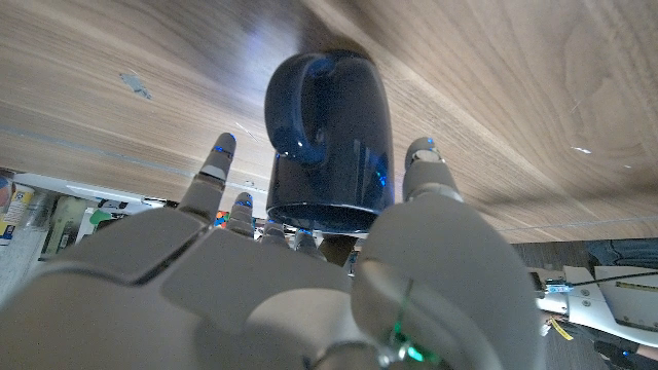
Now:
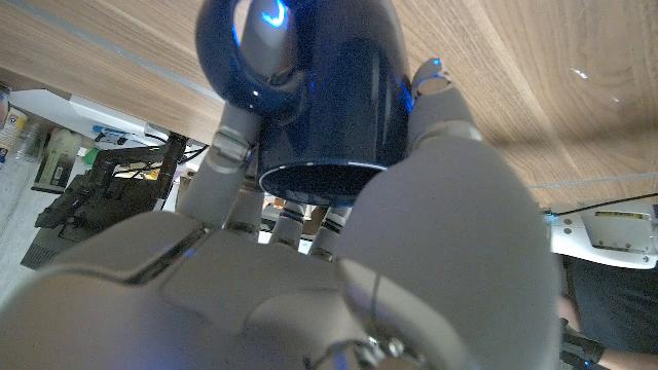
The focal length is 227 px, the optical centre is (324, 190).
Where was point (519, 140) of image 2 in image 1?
[525, 196]
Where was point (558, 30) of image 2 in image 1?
[551, 121]
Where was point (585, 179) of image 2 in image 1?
[605, 220]
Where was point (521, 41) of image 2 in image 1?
[511, 131]
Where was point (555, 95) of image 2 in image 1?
[558, 165]
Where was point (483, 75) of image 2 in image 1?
[475, 154]
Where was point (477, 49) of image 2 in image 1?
[464, 138]
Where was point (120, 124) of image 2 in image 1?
[118, 197]
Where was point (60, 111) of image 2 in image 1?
[62, 185]
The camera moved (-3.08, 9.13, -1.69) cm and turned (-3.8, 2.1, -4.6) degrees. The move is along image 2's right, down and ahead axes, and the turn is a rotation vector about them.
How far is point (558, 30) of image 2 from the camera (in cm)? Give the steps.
Match in image 1: (551, 121)
Lens distortion: small, but non-square pixels can throw off triangulation
Depth by eye ≈ 22.5 cm
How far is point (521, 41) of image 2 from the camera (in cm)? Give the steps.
Match in image 1: (511, 131)
Lens distortion: small, but non-square pixels can throw off triangulation
Depth by eye ≈ 24.0 cm
